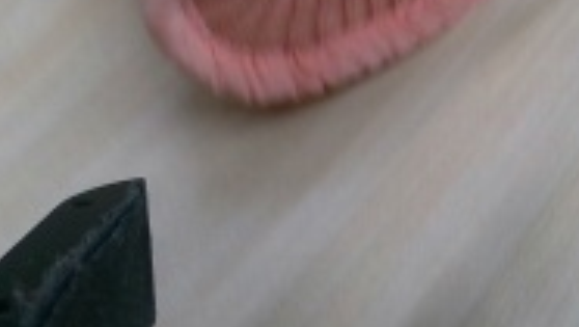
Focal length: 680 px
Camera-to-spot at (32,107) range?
153 millimeters

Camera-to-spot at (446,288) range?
136 millimeters

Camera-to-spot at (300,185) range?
145 millimeters

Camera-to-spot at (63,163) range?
148 millimeters

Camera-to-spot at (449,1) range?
149 millimeters

